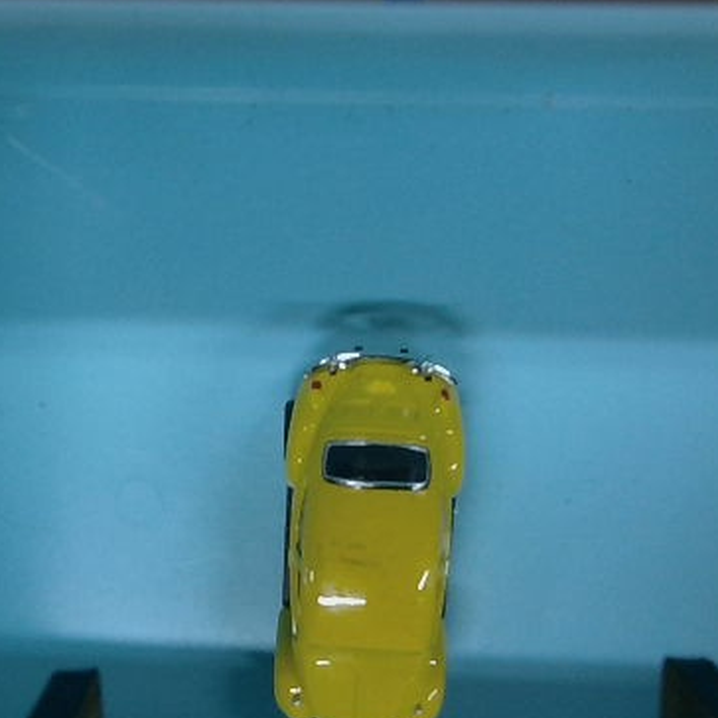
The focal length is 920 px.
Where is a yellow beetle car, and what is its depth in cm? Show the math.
Position in the image: (375, 440)
Edge pixels: (286, 537), (450, 544)
Size in the image = sqrt((450 - 286)^2 + (544 - 537)^2) = 164 px
Real size: about 4.0 cm
Depth = focal length * real size / size in the image = 920 * 4.0 / 164 = 22.4 cm
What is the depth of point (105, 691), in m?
0.275
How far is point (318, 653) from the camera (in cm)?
23.2
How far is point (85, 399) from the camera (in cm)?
25.2
